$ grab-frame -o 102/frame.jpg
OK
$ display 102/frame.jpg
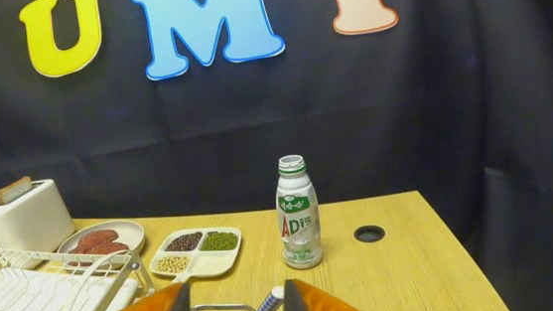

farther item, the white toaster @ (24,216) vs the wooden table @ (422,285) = the white toaster
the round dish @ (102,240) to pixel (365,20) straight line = 33.4 inches
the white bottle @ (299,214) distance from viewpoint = 18.1 inches
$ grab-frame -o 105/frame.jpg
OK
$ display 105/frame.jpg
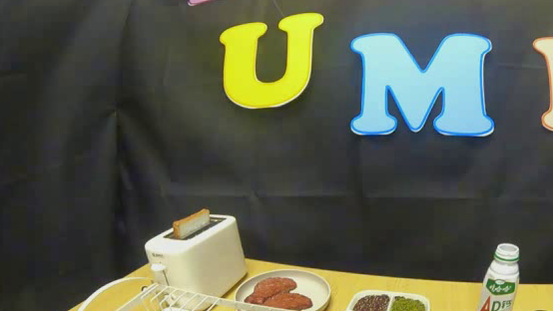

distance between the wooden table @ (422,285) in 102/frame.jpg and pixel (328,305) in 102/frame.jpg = 14.8 inches
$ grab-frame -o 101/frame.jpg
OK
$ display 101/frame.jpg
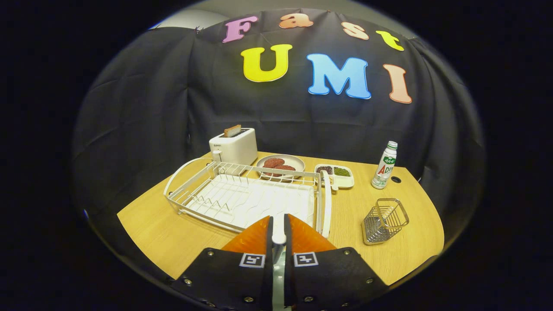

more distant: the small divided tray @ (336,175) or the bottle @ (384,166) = the small divided tray
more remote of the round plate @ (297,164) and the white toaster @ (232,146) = the round plate
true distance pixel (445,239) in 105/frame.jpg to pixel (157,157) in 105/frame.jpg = 36.1 inches
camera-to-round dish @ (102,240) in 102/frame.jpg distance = 24.2 inches
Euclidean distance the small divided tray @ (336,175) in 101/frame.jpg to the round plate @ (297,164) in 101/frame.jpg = 7.3 inches
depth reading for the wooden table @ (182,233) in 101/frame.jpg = 9.9 inches
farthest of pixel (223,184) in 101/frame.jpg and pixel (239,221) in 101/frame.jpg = pixel (223,184) in 101/frame.jpg
